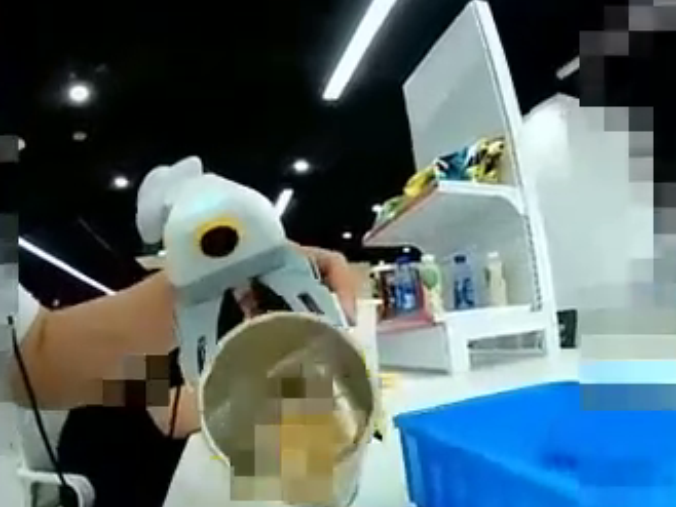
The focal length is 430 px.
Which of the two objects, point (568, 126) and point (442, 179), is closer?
point (442, 179)

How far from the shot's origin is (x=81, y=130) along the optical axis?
3226 mm

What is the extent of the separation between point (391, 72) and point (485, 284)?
8.163ft

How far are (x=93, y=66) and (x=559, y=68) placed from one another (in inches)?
138.04

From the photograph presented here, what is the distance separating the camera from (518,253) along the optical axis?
1.273 metres

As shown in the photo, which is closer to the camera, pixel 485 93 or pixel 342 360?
pixel 342 360

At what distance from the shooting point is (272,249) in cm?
27.2

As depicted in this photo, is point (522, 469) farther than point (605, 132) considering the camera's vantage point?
No

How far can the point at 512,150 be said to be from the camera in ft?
4.257

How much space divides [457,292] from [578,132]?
2239 millimetres

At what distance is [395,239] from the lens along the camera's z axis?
169.0cm

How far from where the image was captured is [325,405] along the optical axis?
0.481ft

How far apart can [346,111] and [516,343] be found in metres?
3.001

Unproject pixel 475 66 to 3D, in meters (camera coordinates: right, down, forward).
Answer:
(0.479, -0.722, 1.467)

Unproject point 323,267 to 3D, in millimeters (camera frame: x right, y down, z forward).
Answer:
(-10, 10, 307)

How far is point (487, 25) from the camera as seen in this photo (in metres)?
1.416

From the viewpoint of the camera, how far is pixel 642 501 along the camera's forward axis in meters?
0.094
